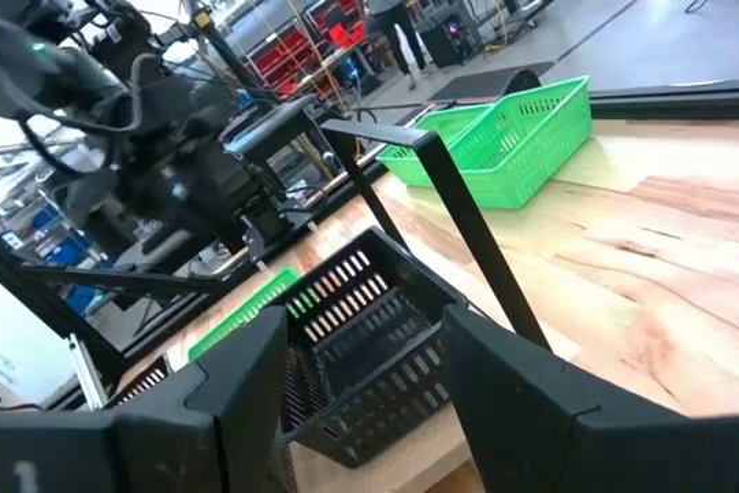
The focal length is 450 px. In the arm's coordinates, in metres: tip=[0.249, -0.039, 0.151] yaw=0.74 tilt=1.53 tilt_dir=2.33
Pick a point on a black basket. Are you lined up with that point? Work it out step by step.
Black basket: at (366, 303)
Spot straight below the gripper: below the picture
Gap right in the picture ≈ -0.051 m
Gap up in the picture ≈ 0.233 m
Picture right, in the arm's axes = (cos(yaw), sin(yaw)) = (cos(0.74), sin(0.74)) = (0.738, 0.674)
Picture up, in the arm's axes = (-sin(yaw), cos(yaw)) = (-0.674, 0.738)
Move = gap right × picture right + gap up × picture up = -0.051 × (0.738, 0.674) + 0.233 × (-0.674, 0.738) = (-0.195, 0.138) m
Target = tip + move = (0.249, -0.039) + (-0.195, 0.138) = (0.054, 0.099) m
Length of the move = √((-0.195)² + 0.138²) = 0.239 m
Lined up (within 0.02 m)? 0.239 ≥ 0.02, so no
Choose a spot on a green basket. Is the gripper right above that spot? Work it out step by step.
Green basket: at (508, 158)
Spot straight below the gripper: below the picture
Gap right in the picture ≈ 0.122 m
Gap up in the picture ≈ 0.328 m
Picture right, in the arm's axes = (cos(yaw), sin(yaw)) = (cos(0.74), sin(0.74)) = (0.738, 0.674)
Picture up, in the arm's axes = (-sin(yaw), cos(yaw)) = (-0.674, 0.738)
Move = gap right × picture right + gap up × picture up = 0.122 × (0.738, 0.674) + 0.328 × (-0.674, 0.738) = (-0.131, 0.324) m
Target = tip + move = (0.249, -0.039) + (-0.131, 0.324) = (0.118, 0.285) m
Length of the move = √((-0.131)² + 0.324²) = 0.349 m
Lined up (within 0.02 m)? 0.349 ≥ 0.02, so no
